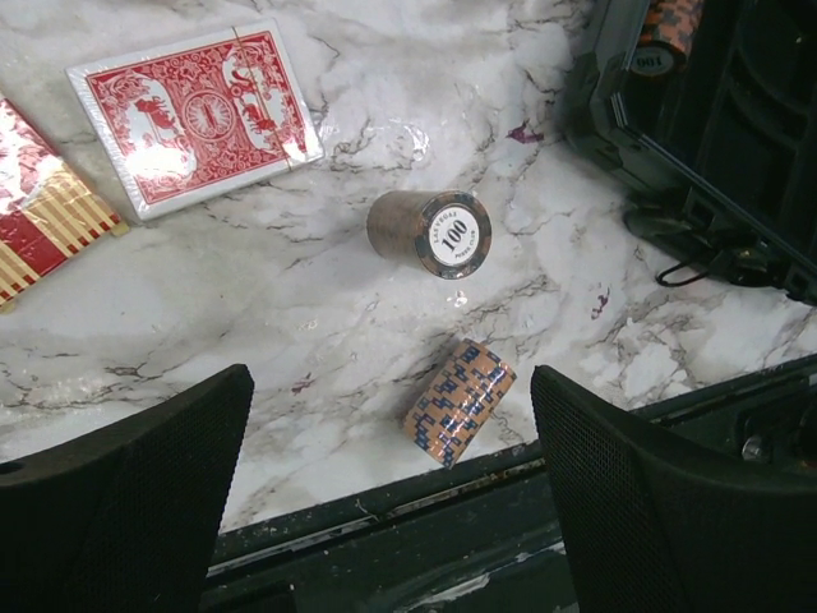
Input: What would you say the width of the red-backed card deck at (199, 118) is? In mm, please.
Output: 88 mm
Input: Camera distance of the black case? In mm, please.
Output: 327 mm
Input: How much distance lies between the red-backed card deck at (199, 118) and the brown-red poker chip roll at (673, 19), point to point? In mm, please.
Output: 257 mm
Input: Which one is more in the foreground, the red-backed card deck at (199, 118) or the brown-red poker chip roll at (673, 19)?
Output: The red-backed card deck
